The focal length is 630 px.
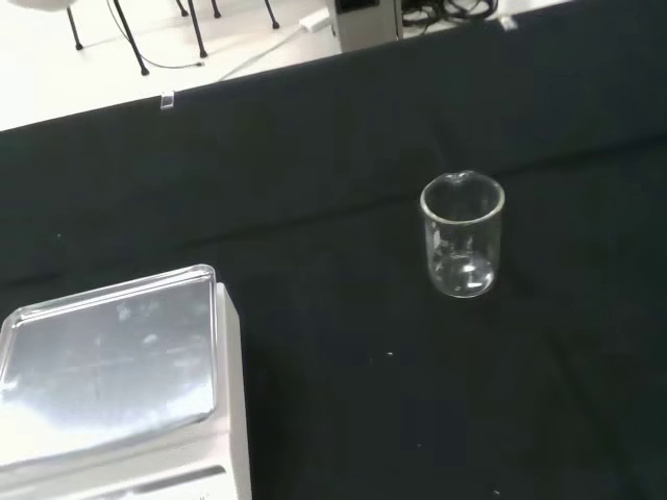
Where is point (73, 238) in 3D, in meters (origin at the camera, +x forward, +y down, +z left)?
(0.734, -0.015, 0.301)

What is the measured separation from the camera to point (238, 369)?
53.2 cm

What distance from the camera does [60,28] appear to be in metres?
2.876

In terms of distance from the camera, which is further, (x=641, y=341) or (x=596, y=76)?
(x=596, y=76)

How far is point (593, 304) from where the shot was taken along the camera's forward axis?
55.2 cm

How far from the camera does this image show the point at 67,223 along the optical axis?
0.756 metres

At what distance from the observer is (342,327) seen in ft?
1.901

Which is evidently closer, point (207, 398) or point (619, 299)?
point (207, 398)

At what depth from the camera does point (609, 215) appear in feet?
2.043

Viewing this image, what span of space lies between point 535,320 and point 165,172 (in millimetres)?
483

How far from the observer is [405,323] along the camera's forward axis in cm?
57.0

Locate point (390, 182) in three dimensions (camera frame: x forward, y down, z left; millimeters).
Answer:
(711, -77, -60)

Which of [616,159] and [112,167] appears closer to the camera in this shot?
[616,159]

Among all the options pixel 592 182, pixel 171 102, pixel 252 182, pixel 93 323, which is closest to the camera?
pixel 93 323

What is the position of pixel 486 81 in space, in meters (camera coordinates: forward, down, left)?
(0.820, -0.218, -0.192)

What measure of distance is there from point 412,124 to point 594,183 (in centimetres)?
22.9

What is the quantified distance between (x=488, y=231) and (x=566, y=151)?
0.741ft

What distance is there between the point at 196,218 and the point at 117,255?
3.71 inches

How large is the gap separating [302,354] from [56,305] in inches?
8.54

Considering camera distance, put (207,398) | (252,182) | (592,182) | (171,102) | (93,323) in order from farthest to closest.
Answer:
1. (171,102)
2. (252,182)
3. (592,182)
4. (93,323)
5. (207,398)

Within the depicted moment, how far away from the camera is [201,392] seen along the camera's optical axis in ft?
1.555

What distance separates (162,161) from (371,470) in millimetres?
499

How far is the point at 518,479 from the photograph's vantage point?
0.458m
